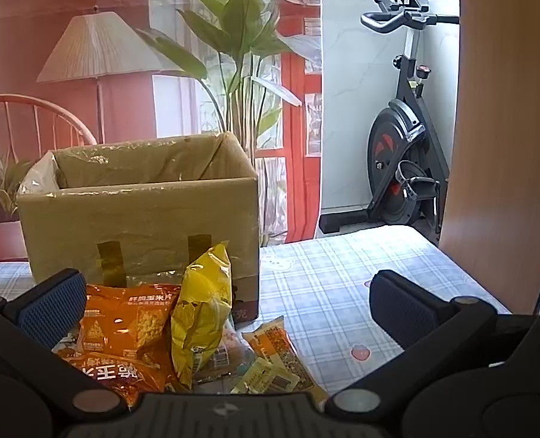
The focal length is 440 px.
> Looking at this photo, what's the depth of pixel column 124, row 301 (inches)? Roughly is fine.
18
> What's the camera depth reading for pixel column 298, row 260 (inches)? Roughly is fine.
31
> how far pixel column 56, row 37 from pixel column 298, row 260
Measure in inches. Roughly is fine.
24
